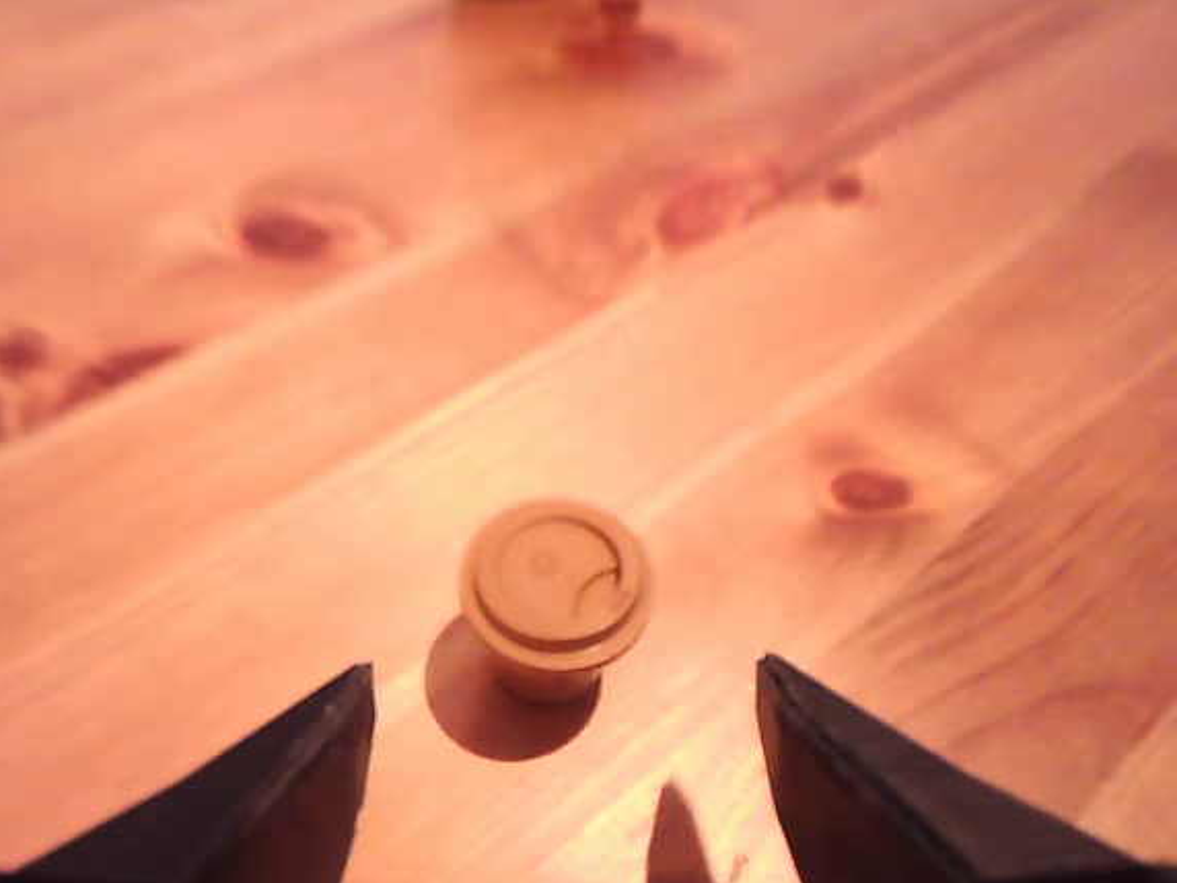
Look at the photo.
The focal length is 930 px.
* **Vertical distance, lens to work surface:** 6.2 inches.
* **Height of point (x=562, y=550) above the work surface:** 1.2 inches.
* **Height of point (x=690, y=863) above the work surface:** 0.0 inches.
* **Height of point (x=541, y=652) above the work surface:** 1.1 inches.
